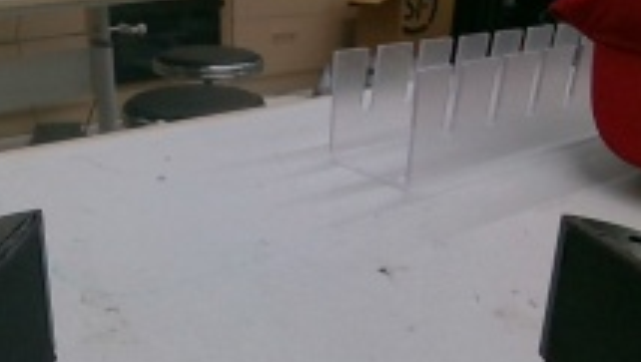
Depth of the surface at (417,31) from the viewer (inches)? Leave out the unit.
121.4
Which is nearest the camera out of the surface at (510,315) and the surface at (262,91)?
surface at (510,315)
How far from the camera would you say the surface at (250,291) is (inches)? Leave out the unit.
10.2
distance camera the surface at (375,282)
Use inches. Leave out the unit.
10.8
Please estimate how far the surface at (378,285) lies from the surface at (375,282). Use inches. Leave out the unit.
0.1
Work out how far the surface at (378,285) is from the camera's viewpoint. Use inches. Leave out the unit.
10.7
